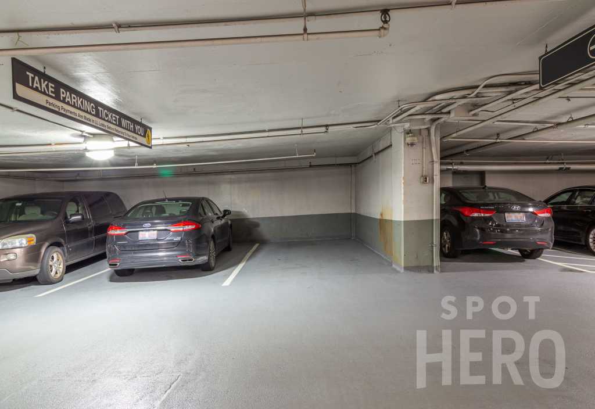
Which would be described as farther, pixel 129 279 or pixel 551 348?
pixel 129 279

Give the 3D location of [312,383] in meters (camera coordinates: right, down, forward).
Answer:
(0.12, 1.45, 2.29)

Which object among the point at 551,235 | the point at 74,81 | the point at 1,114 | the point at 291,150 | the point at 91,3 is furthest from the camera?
the point at 291,150

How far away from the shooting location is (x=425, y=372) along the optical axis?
7.89 ft

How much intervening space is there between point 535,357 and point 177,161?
10.2 meters

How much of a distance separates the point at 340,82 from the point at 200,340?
143 inches

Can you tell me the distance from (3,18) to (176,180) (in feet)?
28.2

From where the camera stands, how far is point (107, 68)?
3.27 m

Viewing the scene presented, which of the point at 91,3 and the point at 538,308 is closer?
the point at 91,3

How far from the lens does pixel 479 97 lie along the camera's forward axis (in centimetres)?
425

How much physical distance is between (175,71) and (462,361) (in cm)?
427

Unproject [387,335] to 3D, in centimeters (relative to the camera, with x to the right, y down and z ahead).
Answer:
(97, 141, 306)

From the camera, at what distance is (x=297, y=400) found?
6.91ft

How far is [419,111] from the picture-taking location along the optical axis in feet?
16.7

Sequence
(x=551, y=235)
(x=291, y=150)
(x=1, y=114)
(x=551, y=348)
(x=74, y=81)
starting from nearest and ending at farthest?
1. (x=551, y=348)
2. (x=74, y=81)
3. (x=1, y=114)
4. (x=551, y=235)
5. (x=291, y=150)

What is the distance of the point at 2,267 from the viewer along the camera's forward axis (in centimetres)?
473

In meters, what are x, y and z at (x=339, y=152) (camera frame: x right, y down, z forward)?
(1.37, -1.71, 9.34)

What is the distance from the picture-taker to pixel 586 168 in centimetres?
959

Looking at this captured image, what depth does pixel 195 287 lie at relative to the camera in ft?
16.3

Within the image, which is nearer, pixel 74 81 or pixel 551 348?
pixel 551 348

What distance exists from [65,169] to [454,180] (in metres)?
12.5

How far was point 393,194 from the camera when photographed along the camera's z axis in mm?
6238

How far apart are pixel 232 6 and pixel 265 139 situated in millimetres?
4665
